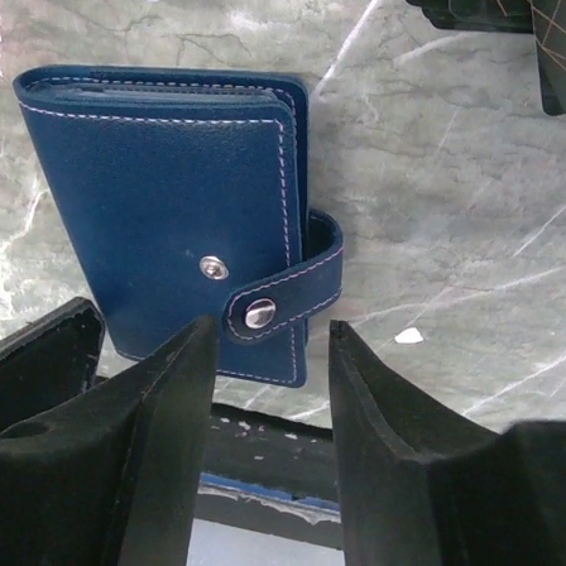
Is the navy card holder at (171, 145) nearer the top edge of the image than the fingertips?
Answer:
yes
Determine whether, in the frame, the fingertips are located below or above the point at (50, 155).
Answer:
below
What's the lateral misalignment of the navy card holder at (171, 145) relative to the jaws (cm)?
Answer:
left: 2.3
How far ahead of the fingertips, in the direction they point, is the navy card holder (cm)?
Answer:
2.5
